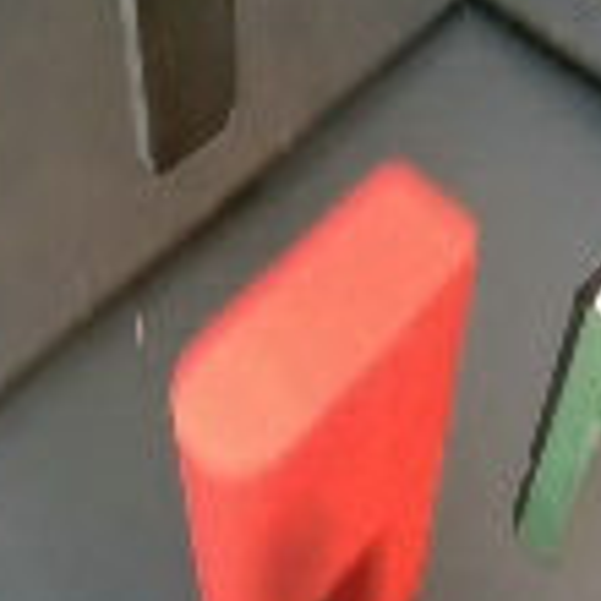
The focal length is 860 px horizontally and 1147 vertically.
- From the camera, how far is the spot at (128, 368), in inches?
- 11.0 in
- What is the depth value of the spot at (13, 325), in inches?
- 10.5 in
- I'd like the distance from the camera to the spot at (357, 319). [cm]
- 15.5 cm
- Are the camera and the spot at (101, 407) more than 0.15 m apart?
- yes
